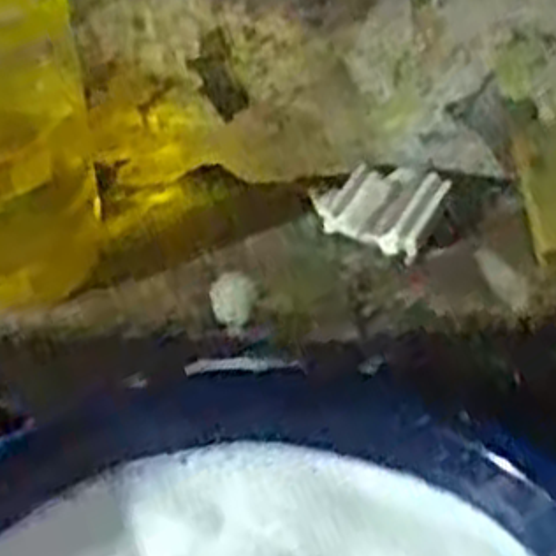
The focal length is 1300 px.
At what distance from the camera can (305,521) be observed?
24.14 inches

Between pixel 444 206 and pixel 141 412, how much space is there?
18.7 cm

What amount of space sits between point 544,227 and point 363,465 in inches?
5.67

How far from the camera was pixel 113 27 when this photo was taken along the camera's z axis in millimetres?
608

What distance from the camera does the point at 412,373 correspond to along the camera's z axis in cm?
64.1

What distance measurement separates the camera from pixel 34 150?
1.936 feet

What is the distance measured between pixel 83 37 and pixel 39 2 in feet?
0.24

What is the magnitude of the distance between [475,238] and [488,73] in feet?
0.27

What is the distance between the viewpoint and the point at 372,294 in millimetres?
646

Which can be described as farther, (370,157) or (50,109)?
(370,157)

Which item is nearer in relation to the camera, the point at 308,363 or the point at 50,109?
the point at 50,109

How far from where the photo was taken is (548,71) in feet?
2.12

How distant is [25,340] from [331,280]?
0.503ft

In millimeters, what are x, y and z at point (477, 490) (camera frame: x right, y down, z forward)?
(88, 94, 596)

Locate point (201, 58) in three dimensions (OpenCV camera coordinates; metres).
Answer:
(-0.038, -0.108, 0.635)

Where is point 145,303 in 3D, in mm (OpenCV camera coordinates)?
(-65, 13, 639)

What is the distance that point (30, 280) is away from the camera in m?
0.62

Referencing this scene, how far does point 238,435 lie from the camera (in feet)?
2.10

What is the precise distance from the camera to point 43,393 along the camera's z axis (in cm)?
62.7

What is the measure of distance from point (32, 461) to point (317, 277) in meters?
0.17
